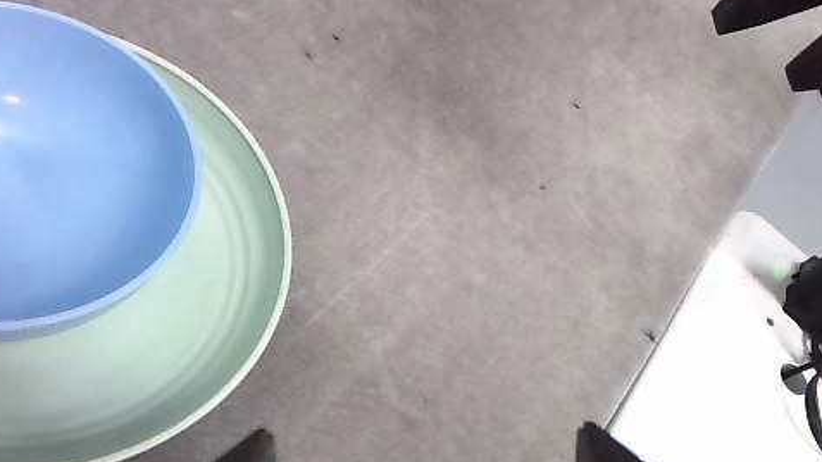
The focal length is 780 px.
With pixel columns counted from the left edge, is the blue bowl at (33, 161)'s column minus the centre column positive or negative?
negative
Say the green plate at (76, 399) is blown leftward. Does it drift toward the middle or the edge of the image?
the edge
